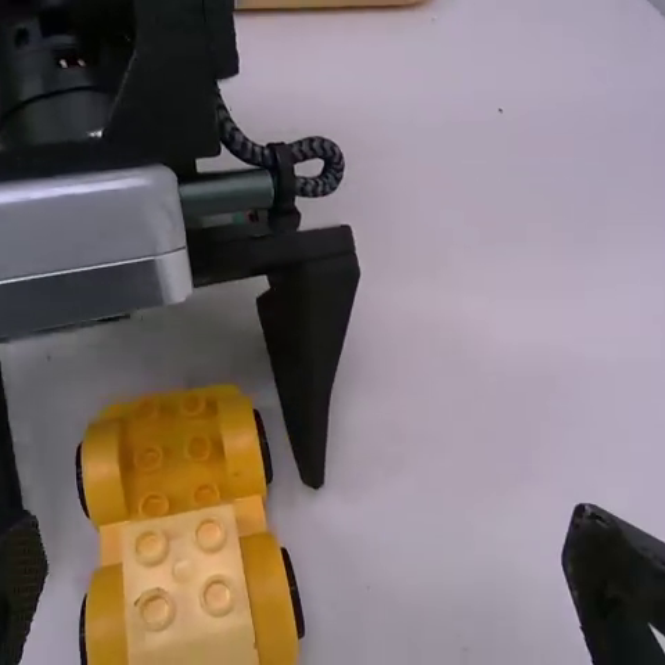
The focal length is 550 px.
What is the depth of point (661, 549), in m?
0.074
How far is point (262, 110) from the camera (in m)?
0.311
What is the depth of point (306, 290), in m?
0.161
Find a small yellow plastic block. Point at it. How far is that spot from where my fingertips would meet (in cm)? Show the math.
Where the fingertips would meet: pixel (302, 538), depth ≈ 9.5 cm
Small yellow plastic block: pixel (187, 615), depth ≈ 13.7 cm
Forward = object depth - fingertip depth = 13.7 - 9.5 = 4.2 cm
Right of the fingertips ≈ -2.9 cm
Down from the fingertips ≈ 3.5 cm
Straight-line distance = √(forward² + right² + down²) = √(4.2² + (-2.9)² + 3.5²) = 6.2 cm
